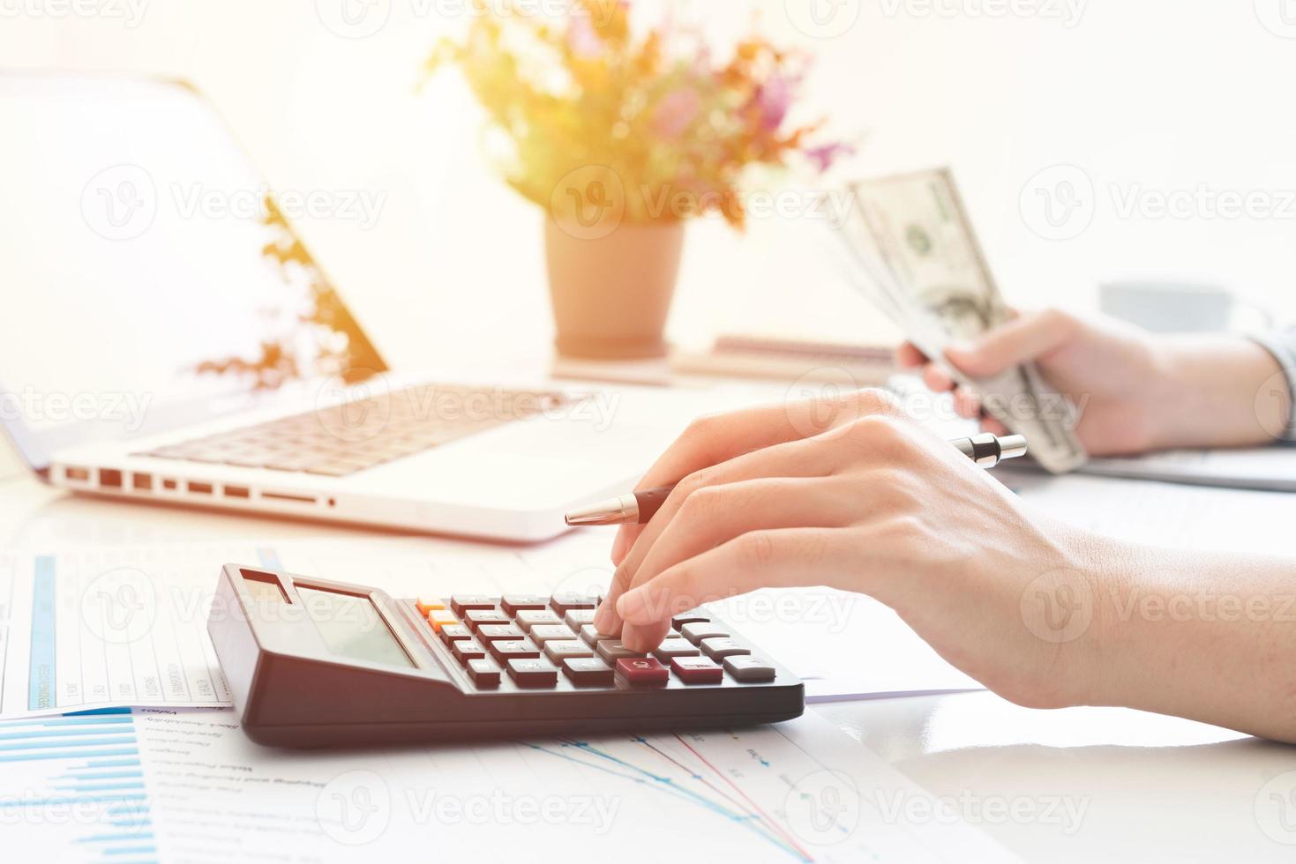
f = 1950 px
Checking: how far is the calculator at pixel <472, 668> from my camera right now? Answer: 541 mm
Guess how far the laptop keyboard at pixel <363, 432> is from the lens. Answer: 805 mm
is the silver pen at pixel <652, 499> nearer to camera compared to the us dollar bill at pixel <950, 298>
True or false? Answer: true
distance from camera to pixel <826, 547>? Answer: 545 mm
